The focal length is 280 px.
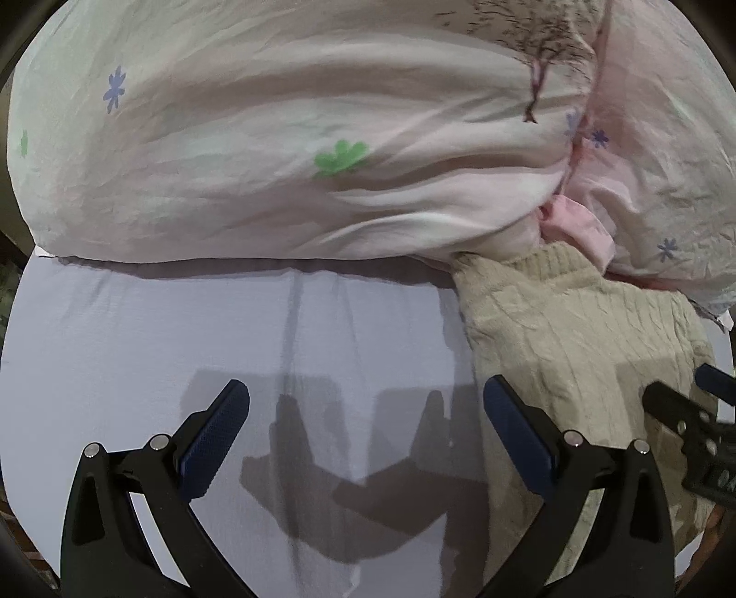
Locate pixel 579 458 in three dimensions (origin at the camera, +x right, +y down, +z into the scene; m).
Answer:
(0.060, 0.041, 0.056)

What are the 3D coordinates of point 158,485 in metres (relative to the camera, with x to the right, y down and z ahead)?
(-0.052, 0.043, 0.047)

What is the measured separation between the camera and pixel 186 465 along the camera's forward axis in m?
0.060

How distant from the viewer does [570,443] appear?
6.3 centimetres

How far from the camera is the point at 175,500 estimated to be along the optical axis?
44 mm

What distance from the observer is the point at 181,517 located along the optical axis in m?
0.040

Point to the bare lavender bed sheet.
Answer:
[184,341]

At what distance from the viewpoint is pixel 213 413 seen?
0.274 ft

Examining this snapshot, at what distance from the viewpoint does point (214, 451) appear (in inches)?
3.07

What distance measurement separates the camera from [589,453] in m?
0.056

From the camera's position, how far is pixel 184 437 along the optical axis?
0.226 feet
